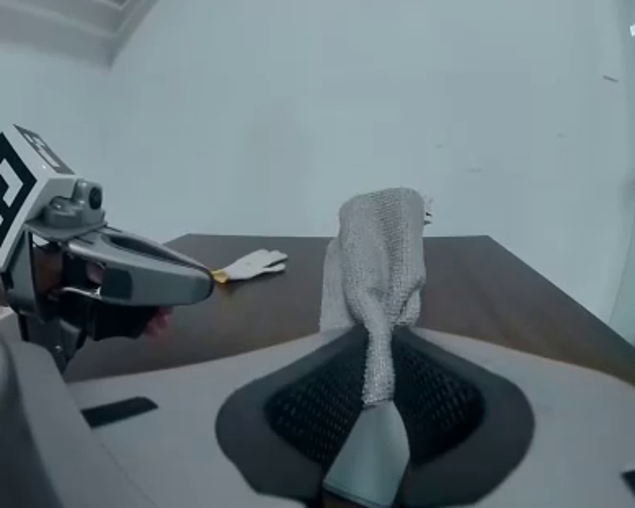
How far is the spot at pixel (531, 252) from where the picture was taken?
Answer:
753 mm
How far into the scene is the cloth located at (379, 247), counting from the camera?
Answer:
122 mm
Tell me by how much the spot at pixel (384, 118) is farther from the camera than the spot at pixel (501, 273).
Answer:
238 mm
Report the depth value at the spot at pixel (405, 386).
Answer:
95 mm
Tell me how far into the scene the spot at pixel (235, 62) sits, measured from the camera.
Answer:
803 mm
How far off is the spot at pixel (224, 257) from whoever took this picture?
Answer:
796 mm
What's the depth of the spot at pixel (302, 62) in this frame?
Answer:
743 mm
